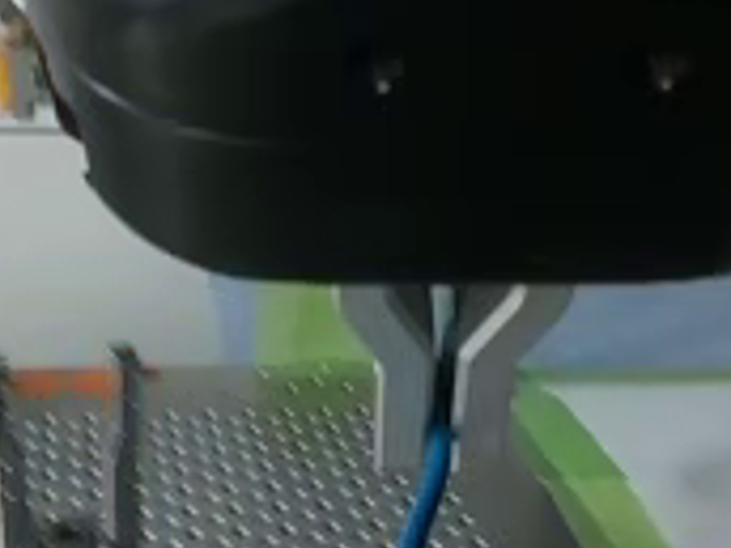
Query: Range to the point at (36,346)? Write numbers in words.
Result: one hundred seventeen centimetres
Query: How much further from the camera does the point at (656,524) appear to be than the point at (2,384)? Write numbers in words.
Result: thirty centimetres
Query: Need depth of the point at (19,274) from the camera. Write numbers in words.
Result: one hundred fifteen centimetres
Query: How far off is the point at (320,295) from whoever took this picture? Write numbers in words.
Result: seventy-four centimetres
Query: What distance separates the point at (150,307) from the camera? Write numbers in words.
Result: one hundred nineteen centimetres
